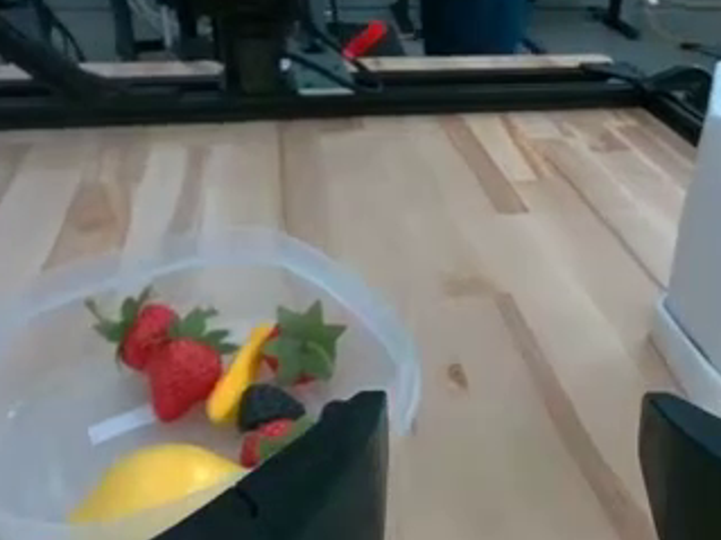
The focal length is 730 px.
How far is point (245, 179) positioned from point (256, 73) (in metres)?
0.142

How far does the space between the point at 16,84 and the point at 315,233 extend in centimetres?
34.1

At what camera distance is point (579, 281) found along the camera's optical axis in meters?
0.425

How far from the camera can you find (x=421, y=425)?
1.073 ft

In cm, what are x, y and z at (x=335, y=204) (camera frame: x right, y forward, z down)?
(-1.5, 51.3, -4.4)

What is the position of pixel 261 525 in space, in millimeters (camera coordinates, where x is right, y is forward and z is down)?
(-9, 67, 23)

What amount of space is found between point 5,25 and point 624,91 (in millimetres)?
526

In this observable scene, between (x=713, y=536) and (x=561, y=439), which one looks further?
(x=561, y=439)

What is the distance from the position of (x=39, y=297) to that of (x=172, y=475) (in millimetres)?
137

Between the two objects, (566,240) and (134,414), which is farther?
(566,240)

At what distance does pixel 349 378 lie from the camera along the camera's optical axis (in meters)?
0.331

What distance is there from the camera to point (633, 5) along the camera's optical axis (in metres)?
4.101

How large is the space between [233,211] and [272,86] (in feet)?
0.626

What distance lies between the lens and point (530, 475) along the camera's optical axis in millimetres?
299

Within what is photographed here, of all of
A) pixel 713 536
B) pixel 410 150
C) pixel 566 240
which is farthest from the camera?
pixel 410 150

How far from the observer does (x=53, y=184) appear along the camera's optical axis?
0.544 m

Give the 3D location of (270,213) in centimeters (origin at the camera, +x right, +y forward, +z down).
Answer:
(-5.8, 50.5, -3.7)

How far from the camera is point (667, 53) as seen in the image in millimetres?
3318

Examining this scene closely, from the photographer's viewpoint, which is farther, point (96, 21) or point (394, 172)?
point (96, 21)

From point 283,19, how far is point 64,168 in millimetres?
212

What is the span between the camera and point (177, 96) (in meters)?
0.646

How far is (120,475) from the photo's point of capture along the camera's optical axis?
251mm

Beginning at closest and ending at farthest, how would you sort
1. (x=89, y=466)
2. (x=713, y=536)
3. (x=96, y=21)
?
1. (x=713, y=536)
2. (x=89, y=466)
3. (x=96, y=21)
